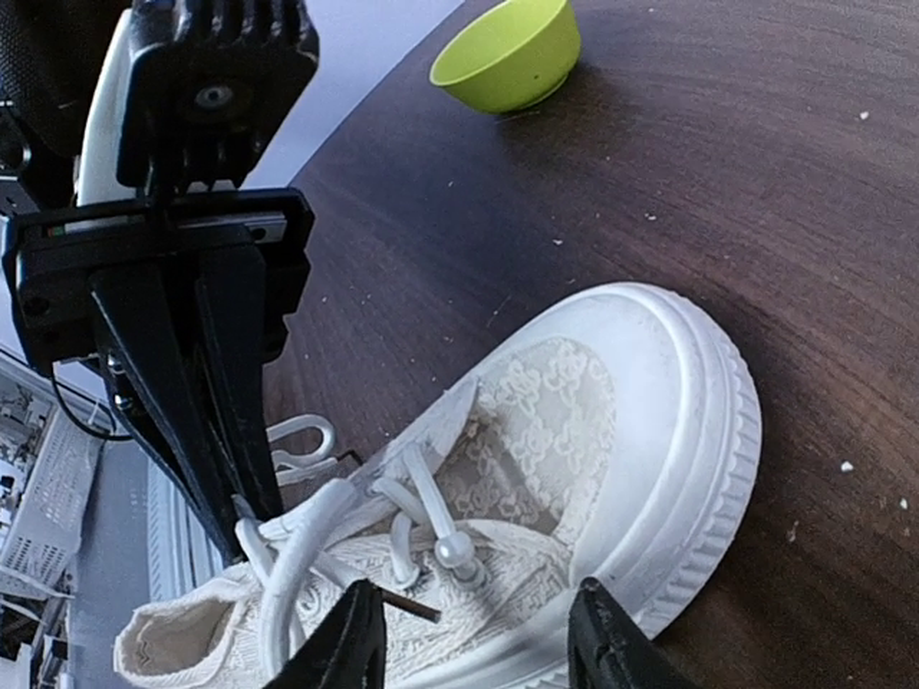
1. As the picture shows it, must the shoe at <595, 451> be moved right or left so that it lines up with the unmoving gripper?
Left.
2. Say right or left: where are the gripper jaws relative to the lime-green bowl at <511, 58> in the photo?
Left.
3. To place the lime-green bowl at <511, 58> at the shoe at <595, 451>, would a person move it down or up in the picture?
Down.
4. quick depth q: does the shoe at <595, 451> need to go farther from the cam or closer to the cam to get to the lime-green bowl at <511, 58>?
Farther.
